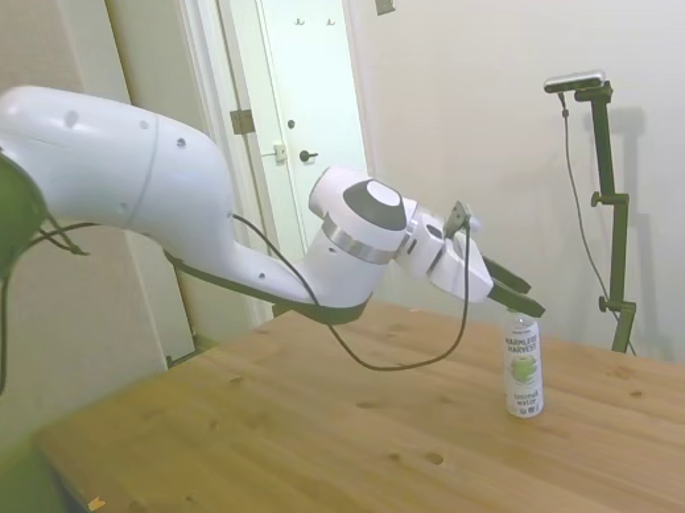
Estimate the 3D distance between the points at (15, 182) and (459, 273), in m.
0.448
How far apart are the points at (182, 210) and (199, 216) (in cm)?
1.8
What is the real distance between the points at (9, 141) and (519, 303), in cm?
57.6
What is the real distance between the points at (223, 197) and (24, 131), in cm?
15.9
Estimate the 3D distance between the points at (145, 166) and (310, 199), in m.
0.265
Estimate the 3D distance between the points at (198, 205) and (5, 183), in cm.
14.5
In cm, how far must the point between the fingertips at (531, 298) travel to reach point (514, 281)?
4.2
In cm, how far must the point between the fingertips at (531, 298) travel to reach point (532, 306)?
4.5
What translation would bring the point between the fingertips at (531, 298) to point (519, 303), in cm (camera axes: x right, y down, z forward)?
-2.8, 0.1, -4.9
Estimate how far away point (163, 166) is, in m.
0.446
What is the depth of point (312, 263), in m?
0.624
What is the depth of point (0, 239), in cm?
34.8
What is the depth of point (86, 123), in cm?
41.6
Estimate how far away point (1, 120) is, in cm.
39.4
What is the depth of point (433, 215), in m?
0.714
